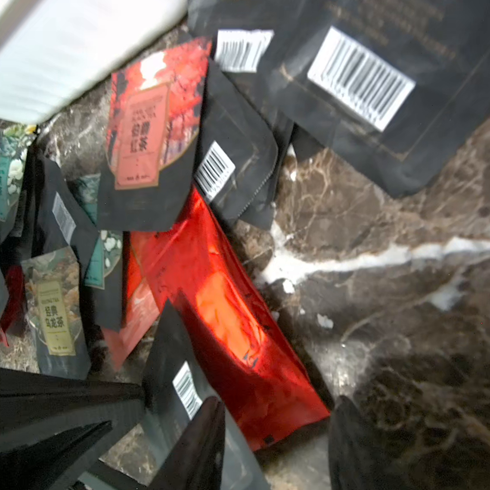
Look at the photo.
To face the red tea bag at (234,334) head-on, the hand should translate 1.5 centimeters to the left and 0.7 centimeters up.
The along-axis distance from the fingertips to the red tea bag at (234,334) works out to 2.4 centimeters.
